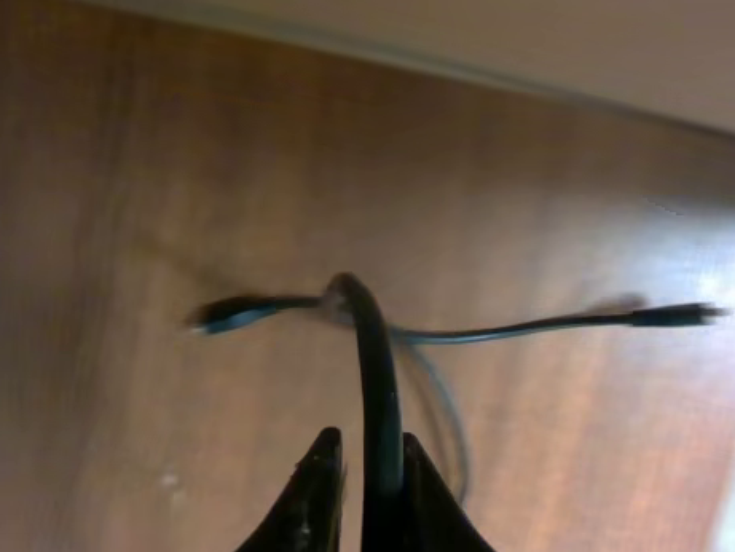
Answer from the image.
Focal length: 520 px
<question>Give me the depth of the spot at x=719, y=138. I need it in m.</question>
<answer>0.280 meters</answer>
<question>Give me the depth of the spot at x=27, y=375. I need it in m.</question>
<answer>0.323 meters</answer>
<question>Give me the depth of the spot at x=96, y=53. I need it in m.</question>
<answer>0.300 meters</answer>
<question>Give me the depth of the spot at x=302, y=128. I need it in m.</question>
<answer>0.295 meters</answer>
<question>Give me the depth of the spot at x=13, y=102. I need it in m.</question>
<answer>0.307 meters</answer>
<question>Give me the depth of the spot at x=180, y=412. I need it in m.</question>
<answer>0.318 meters</answer>
